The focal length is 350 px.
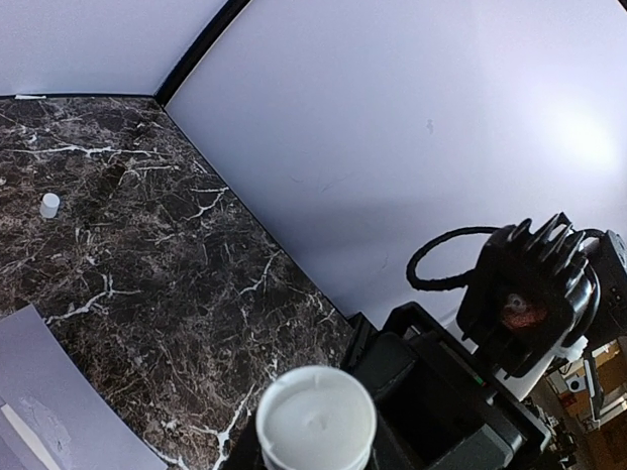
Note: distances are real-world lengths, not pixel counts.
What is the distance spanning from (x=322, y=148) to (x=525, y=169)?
0.427 m

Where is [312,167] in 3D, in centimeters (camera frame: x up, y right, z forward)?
(14.4, -0.2, 73.7)

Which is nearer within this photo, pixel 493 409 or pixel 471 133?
pixel 493 409

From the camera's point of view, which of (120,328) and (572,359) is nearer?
(572,359)

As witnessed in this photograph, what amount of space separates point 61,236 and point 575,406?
5253 mm

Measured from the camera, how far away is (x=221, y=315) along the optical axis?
0.482 metres

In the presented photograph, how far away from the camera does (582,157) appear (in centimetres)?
55.0

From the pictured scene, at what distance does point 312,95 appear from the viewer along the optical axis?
2.274 ft

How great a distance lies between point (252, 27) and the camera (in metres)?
0.686

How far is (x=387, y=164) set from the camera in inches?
27.08

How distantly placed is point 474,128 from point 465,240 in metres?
0.224

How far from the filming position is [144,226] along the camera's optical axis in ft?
1.554

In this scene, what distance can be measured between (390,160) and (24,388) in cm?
69.2

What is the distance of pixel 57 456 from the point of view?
0.662ft

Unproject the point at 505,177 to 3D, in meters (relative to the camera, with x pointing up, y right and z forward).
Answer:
(0.116, 0.385, 0.618)

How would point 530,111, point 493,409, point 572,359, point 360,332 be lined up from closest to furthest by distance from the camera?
point 493,409, point 572,359, point 530,111, point 360,332

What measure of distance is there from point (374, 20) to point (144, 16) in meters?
0.457

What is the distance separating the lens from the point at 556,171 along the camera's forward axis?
57.8 cm

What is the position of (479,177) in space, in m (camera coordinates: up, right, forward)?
(0.116, 0.332, 0.636)

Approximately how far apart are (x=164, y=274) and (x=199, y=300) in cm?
6.2

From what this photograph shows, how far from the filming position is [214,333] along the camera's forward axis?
0.449 m

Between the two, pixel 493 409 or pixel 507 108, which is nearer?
pixel 493 409

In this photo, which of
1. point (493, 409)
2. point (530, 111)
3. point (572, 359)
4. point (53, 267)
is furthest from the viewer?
point (530, 111)
